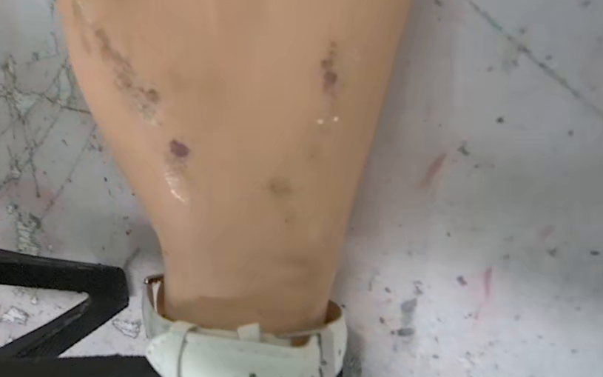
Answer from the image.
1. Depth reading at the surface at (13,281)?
16.0 cm
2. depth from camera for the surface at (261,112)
11.6 cm
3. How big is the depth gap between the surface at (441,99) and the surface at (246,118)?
2.2 cm
